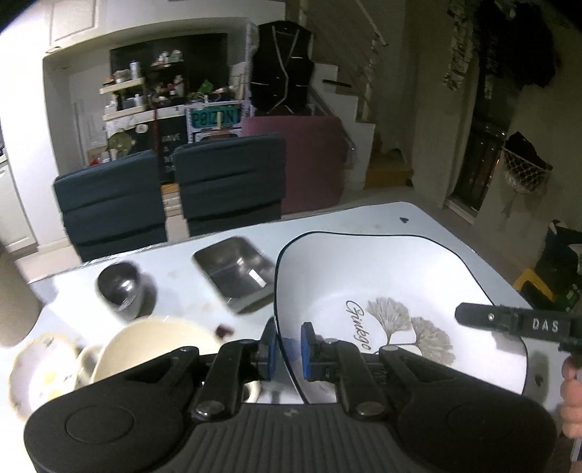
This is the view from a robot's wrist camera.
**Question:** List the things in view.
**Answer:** Plates, bowls, metal containers, table, chairs, stairs, shelves, black gripper

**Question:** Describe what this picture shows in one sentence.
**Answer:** A dark gripper holds a white plate with a dark rim above a white table set with bowls and other dishes, with dark chairs behind it.

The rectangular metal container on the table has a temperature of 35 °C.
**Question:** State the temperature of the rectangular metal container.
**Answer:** 35 °C

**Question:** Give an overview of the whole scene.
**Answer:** An indoor room has a white table holding a cream bowl, metal containers and plates, while a black gripper in the foreground holds a dark-rimmed white plate. Dark chairs stand along the far side of the table. Behind them are shelves with assorted items and a staircase.

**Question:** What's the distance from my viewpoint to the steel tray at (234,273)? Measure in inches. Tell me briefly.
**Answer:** Maybe 18.4 inches.

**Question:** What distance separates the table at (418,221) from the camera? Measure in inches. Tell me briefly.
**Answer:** Estimated at 25.0 inches.

